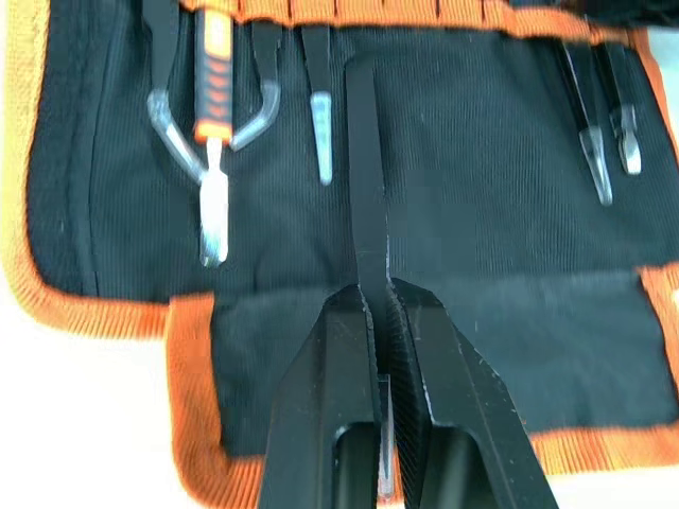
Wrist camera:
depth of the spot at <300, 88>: 0.123 metres
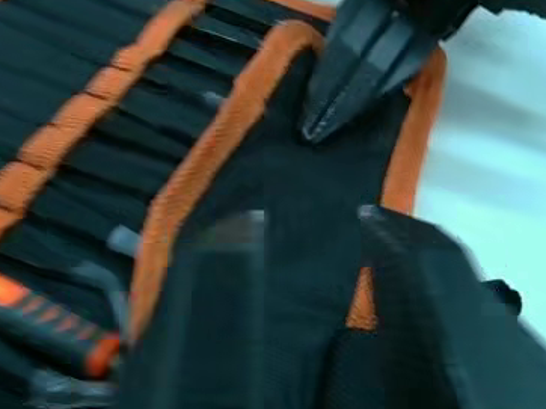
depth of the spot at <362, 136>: 0.192 metres
